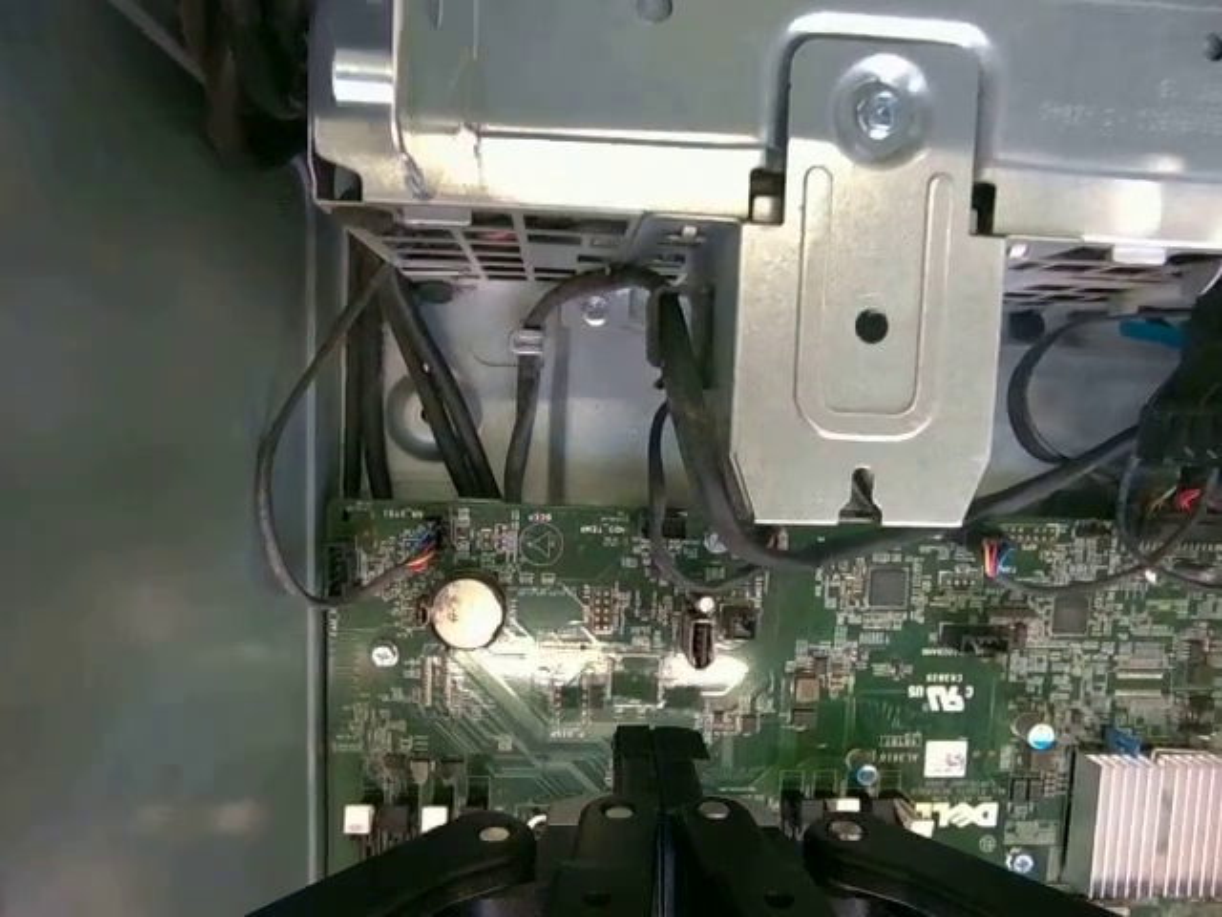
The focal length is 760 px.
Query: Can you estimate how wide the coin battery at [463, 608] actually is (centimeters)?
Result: 2.1 centimeters.
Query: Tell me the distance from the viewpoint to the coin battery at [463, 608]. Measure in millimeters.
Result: 212 millimeters.
